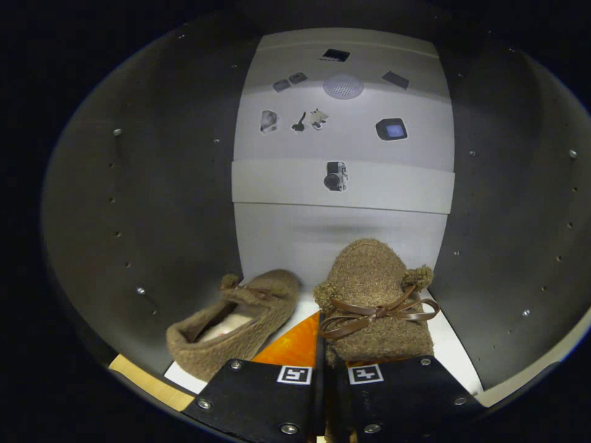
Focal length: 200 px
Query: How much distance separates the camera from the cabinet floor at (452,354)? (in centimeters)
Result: 12.9 cm
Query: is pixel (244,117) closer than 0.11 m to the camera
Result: no
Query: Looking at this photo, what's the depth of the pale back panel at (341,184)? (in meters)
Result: 0.268 m
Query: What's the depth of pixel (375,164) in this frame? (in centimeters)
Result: 25.1 cm
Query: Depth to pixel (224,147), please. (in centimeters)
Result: 26.9 cm
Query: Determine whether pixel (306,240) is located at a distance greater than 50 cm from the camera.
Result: no
